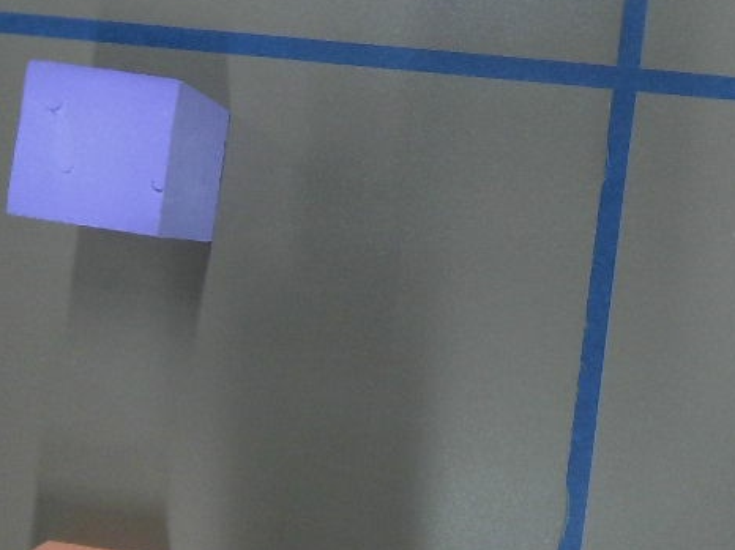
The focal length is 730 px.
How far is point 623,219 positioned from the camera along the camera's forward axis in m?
0.315

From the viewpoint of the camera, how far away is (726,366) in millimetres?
311

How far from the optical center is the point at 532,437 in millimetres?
323

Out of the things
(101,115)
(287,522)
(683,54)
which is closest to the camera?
(101,115)

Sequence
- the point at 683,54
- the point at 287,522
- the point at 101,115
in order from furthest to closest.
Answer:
the point at 287,522 → the point at 683,54 → the point at 101,115

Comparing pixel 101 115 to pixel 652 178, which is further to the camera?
pixel 652 178

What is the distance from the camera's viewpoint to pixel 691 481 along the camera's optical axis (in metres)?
0.314

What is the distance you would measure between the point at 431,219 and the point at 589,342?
0.291 feet

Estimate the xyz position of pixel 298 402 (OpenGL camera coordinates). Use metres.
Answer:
(-0.031, -0.058, -0.335)

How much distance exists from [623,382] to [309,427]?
142 millimetres

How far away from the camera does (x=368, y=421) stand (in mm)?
331

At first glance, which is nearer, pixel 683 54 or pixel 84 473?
pixel 683 54

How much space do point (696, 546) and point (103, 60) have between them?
13.64 inches

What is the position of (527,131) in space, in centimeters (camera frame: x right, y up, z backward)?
(7.1, 6.4, -31.9)

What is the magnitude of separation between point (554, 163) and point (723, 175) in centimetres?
7.3

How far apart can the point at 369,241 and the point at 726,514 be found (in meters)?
0.198

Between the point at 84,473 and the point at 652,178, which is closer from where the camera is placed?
the point at 652,178

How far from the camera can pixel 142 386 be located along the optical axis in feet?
1.126

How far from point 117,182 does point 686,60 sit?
0.243 meters

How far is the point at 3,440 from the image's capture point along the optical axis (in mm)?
352

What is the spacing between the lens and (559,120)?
0.318 meters

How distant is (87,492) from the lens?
0.348m

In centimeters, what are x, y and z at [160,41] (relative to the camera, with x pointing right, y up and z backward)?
(-9.5, 10.8, -33.9)
